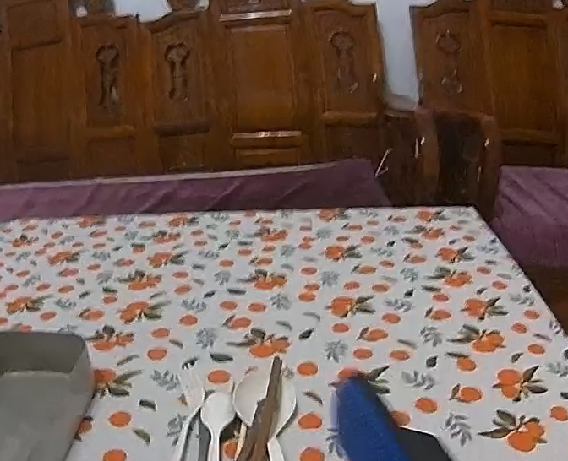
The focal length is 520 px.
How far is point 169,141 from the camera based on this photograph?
1.493 meters

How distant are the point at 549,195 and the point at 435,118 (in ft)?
1.219

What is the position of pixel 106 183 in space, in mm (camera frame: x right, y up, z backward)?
(-508, 138, -1433)

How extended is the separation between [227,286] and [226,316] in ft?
0.220

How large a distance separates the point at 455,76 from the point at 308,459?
1.320 metres

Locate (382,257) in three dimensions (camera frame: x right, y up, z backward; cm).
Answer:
(13.9, -3.7, -72.4)

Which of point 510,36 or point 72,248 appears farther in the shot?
point 510,36

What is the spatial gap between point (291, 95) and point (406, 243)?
2.704ft

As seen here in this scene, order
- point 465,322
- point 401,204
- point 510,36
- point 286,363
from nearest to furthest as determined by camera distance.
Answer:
point 286,363, point 465,322, point 401,204, point 510,36

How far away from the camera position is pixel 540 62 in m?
1.409

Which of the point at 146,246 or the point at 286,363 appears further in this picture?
the point at 146,246

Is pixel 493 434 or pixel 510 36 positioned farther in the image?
pixel 510 36

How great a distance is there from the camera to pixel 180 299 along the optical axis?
2.065ft

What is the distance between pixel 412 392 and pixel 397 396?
0.057 ft

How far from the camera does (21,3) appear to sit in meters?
1.422

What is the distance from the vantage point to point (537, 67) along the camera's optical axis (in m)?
1.414

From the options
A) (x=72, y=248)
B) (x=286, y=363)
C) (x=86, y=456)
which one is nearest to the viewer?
(x=86, y=456)

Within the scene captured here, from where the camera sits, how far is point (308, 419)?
440 millimetres

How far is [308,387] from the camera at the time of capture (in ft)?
1.579

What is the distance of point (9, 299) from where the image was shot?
0.630 meters

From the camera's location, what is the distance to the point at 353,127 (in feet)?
4.818

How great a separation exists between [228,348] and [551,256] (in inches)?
28.43

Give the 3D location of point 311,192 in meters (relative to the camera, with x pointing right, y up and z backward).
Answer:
(0.070, 0.094, -1.294)
